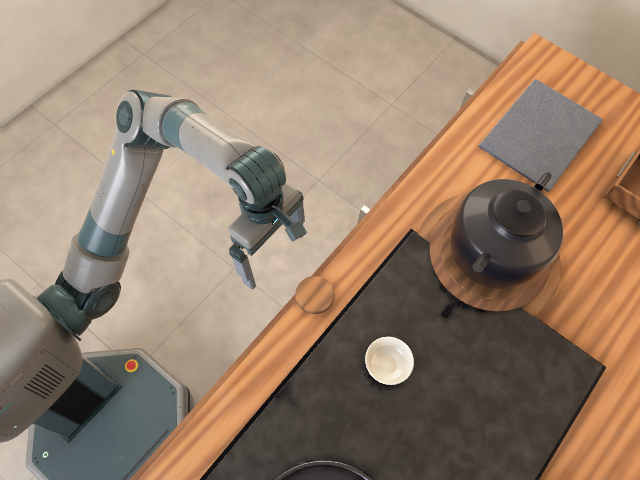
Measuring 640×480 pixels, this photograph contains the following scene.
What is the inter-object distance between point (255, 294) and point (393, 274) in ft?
3.568

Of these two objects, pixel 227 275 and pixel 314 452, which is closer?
pixel 314 452

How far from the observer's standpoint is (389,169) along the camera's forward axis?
9.719 feet

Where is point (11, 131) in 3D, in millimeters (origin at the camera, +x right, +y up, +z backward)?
(-1514, 533, -2967)

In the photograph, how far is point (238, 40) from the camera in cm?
327.7

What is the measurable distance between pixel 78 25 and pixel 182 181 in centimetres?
94.7

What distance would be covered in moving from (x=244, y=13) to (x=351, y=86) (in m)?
0.765

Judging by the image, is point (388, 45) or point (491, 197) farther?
point (388, 45)

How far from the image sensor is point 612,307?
170.9 centimetres

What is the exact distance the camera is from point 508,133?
1.938 meters

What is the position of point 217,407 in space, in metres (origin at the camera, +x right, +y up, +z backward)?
(-0.262, -0.428, -1.546)

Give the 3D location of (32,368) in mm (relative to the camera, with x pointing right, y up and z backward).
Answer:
(-581, -260, -1222)

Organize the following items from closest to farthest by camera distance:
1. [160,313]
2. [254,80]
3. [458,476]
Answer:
[458,476] → [160,313] → [254,80]

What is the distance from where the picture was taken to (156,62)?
10.462 feet

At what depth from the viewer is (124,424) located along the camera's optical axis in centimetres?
214.9

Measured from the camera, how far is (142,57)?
3.199 meters

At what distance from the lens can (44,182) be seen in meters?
2.852

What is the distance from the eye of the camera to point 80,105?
305.0 centimetres

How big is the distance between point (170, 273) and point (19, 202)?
0.807m

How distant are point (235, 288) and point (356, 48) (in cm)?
151.4

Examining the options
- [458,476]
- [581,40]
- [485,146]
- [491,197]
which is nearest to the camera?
[458,476]

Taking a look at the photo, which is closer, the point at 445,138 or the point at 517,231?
the point at 517,231

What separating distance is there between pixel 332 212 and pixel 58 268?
4.111 feet
